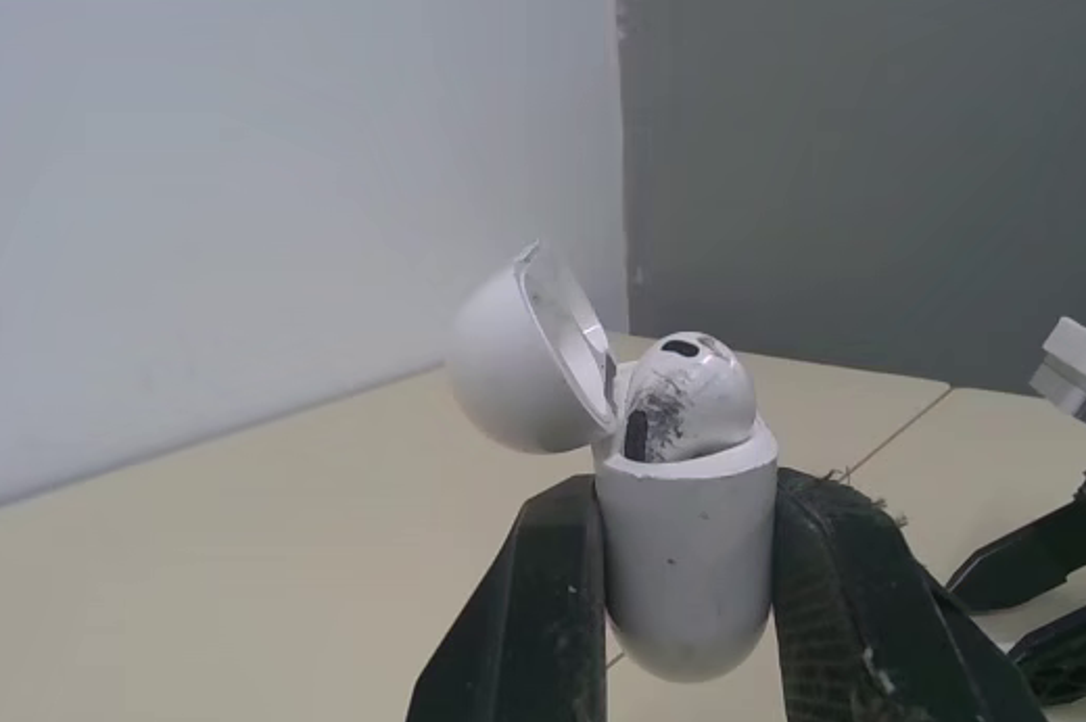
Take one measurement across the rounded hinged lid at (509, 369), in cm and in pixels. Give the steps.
Physical size ≈ 1.7 cm
Endpoints: (455, 397), (600, 324)
Size in the image = √((600 - 455)² + (397 - 324)²) = 162 px
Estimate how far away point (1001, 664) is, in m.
0.063
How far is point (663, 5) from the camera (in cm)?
79.6
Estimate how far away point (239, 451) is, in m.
0.568
